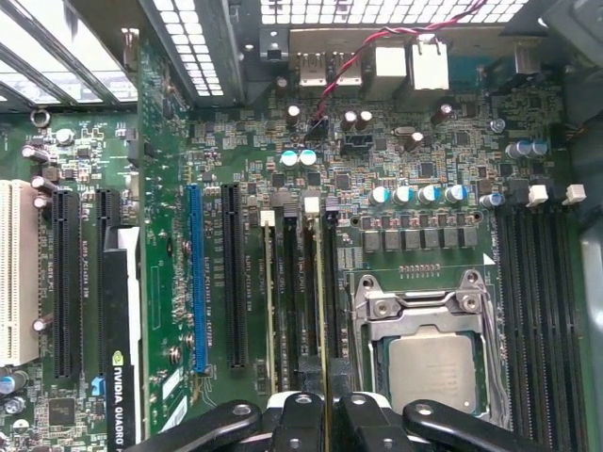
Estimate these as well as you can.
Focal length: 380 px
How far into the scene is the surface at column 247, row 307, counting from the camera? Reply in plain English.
It's about 18.8 cm away.
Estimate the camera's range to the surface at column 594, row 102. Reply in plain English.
It's about 18.8 cm away.
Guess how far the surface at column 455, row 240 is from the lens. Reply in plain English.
It's 19.1 cm away.
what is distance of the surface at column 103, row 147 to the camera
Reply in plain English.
Maybe 19.1 cm.
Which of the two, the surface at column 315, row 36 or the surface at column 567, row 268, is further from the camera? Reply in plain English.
Looks like the surface at column 567, row 268.
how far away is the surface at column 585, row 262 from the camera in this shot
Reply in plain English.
Approximately 20.1 cm.
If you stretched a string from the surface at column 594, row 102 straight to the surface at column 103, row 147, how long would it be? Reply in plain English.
Around 25.2 cm, point to point.
